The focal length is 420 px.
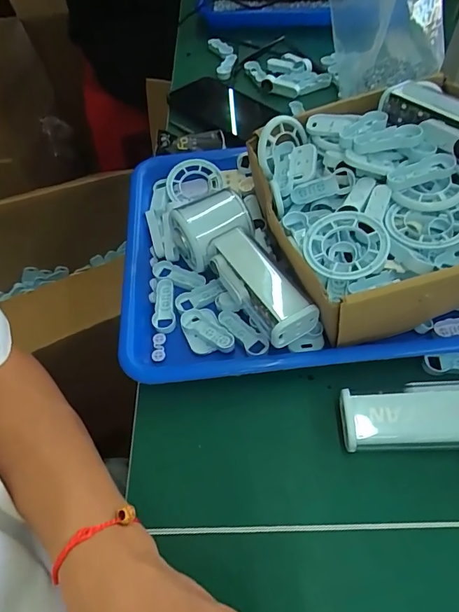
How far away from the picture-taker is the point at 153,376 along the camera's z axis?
0.981 ft

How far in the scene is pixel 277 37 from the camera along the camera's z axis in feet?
1.877

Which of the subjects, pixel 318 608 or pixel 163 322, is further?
pixel 163 322

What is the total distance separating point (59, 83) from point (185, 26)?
58.0cm

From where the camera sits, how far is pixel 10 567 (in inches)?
9.11

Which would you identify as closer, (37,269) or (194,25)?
(194,25)

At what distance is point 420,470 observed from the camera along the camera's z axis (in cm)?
27.7

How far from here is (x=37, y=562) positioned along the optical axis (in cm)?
24.8

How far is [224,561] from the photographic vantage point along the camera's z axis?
262 millimetres

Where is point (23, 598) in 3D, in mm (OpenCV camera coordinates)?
(-114, 162, 231)

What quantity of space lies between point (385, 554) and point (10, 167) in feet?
3.573

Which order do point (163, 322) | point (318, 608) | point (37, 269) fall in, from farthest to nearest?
point (37, 269)
point (163, 322)
point (318, 608)

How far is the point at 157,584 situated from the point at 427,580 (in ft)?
0.533

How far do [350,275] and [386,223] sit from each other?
5.8 centimetres

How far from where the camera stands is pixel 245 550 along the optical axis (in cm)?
26.3

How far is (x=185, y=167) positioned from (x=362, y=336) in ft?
0.797

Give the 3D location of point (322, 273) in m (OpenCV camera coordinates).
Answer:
(0.064, -0.022, 0.283)

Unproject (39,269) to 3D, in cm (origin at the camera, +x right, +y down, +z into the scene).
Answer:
(-39.5, -7.6, 86.5)

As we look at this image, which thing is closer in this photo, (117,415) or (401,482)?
(401,482)

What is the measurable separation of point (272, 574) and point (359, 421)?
10.9cm

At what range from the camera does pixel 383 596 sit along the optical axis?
0.248 metres

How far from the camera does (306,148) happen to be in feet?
1.132

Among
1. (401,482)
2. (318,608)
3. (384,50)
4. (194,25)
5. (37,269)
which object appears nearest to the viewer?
(318,608)
